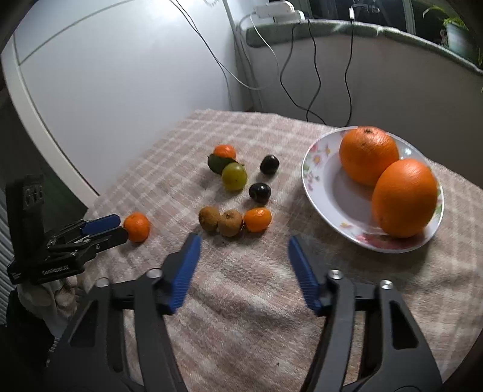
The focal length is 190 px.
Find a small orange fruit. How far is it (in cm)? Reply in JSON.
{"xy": [257, 219], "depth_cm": 18.4}
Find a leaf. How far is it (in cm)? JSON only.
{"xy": [218, 164], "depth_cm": 25.4}
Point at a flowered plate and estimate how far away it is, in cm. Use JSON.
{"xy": [320, 187], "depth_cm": 18.5}
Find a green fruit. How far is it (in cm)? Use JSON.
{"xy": [234, 176], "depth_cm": 22.7}
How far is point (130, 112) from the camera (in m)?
0.36
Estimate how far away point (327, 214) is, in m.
0.15
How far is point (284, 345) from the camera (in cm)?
11.0
